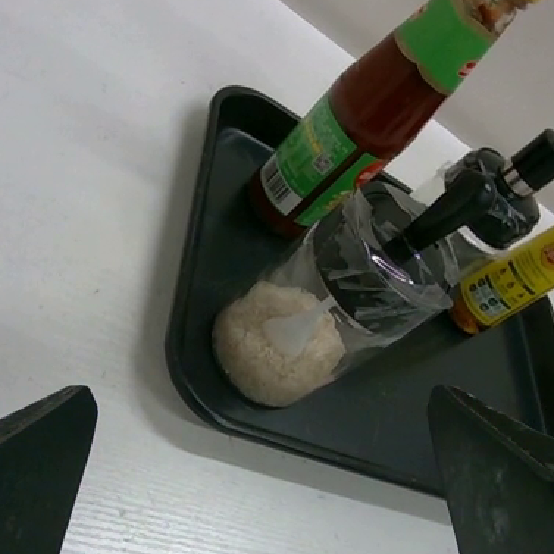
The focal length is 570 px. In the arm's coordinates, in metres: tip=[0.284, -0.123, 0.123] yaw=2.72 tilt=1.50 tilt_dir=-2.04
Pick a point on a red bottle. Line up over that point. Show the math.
Red bottle: pixel (384, 99)
Spot straight below the gripper: (95, 509)
Offset right in the image ~ 0.066 m
Offset up in the image ~ 0.187 m
Image right, in the arm's axes = (cos(yaw), sin(yaw)) = (cos(2.72), sin(2.72)) = (-0.912, 0.409)
Image up, in the arm's axes = (-sin(yaw), cos(yaw)) = (-0.409, -0.912)
Move = offset right * image right + offset up * image up = 0.066 * (-0.912, 0.409) + 0.187 * (-0.409, -0.912) = (-0.137, -0.144) m
Goal = tip + move = (0.284, -0.123) + (-0.137, -0.144) = (0.147, -0.267) m
Length of the move = sqrt((-0.137)**2 + (-0.144)**2) = 0.199 m
Lined up before moving (within 0.02 m)? 0.199 >= 0.02, so no
